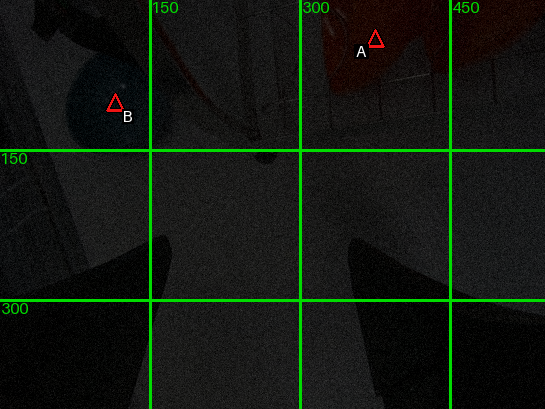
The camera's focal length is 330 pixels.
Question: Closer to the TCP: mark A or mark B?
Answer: mark A

